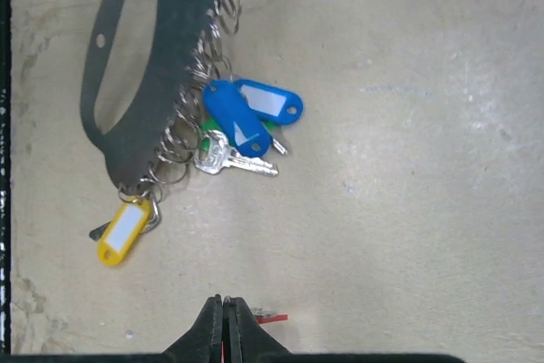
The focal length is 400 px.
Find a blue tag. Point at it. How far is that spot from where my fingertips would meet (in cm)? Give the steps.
Where the fingertips would meet: pixel (227, 293), depth ≈ 14.8 cm
Blue tag: pixel (249, 138), depth ≈ 21.8 cm
Ahead = object depth - fingertip depth = 21.8 - 14.8 = 7.0 cm
Right of the fingertips ≈ 1.2 cm
Down from the fingertips ≈ -7.3 cm
Total distance = √(ahead² + right² + down²) = √(7.0² + 1.2² + (-7.3)²) = 10.2 cm
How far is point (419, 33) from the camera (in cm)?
21.1
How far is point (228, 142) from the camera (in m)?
0.23
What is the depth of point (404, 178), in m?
0.20
